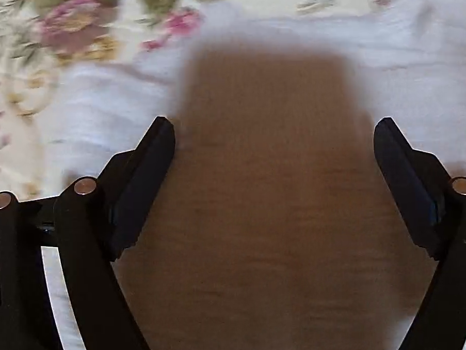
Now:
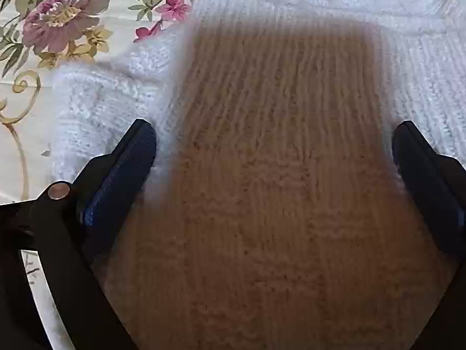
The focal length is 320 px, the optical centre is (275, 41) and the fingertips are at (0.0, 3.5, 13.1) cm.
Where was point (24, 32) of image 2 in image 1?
[40, 33]
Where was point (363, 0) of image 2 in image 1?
[345, 31]
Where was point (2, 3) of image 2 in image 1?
[19, 4]
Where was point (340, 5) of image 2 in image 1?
[325, 34]
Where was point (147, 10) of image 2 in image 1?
[155, 24]
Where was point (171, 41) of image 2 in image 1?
[175, 56]
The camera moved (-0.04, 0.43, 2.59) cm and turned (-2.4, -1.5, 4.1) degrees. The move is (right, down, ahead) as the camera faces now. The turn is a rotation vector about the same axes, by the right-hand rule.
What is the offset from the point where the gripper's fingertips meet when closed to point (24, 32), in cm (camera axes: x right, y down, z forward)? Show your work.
Match in image 1: (40, 33)
Lens distortion: too large to triangulate
Depth ≈ 15.0 cm
Right of the camera ≈ -15.3 cm
Down from the camera ≈ -0.6 cm
From the fingertips = (right, down, depth) − fingertips = (-15.3, -0.6, 15.0) − (0.0, 3.5, 13.1) = (-15.3, -4.1, 1.9) cm
Between the fingers? no
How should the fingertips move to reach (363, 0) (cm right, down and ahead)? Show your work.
Match in image 1: (345, 31)
Lens distortion: small
With the camera's turn undone = (345, 31) rotated by (2.4, 1.5, -4.1) degrees = (353, 12)
Shift in y = 12 − 0 = 12 px
Pixels from centre = 12 − 41 = -29 px
Depth = (focal length × move down − pixels from centre × move ahead) ÷ shift = (320 × 0.43 − (-29) × 2.59) ÷ 12 = (137.6 − (-75.11)) ÷ 12 = 212.71 ÷ 12 = 17.7 cm
Right of the camera ≈ 5.1 cm
Down from the camera ≈ -2.3 cm
From the fingertips = (right, down, depth) − fingertips = (5.1, -2.3, 17.7) − (0.0, 3.5, 13.1) = (5.1, -5.8, 4.6) cm
Between the fingers? no
